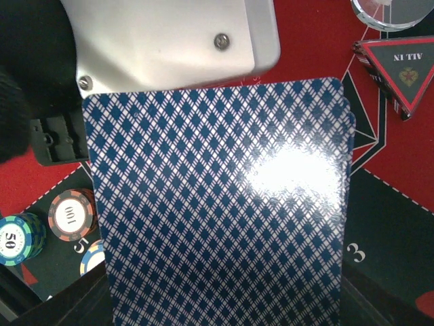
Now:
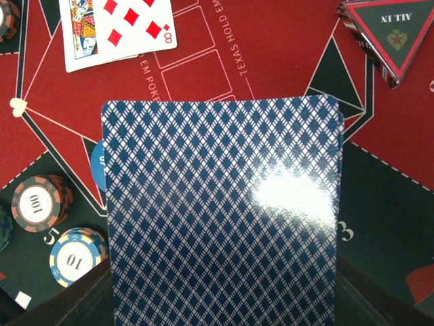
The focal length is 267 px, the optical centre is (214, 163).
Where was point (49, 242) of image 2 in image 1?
[78, 251]
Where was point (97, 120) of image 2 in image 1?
hidden
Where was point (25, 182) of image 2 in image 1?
[61, 194]
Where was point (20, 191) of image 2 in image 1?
[57, 202]
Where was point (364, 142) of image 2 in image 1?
[376, 169]
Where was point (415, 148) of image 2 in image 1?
[425, 177]
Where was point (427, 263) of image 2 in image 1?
out of view
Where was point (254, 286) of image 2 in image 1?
moved
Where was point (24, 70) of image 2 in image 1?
hidden
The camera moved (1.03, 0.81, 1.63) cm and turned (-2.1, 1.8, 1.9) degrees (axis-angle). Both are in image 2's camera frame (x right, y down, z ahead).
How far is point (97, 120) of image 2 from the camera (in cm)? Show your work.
Same point in image 1: hidden, so can't triangulate
Depth ~ 20.6 cm
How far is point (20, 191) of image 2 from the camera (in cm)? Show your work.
Same point in image 1: (57, 202)
Lens distortion: small
With the camera's turn undone = (57, 202) rotated by (2.1, -1.8, -1.9) degrees = (48, 198)
Shift in x = 48 - 20 = 28 px
Pixels from centre = 48 - 214 = -166 px
Depth = (focal length * move right - pixels from centre * move ahead) / shift = (267 * 1.03 - (-166) * 1.63) / 28 = (275.01 - (-270.58)) / 28 = 545.59 / 28 = 19.5 cm
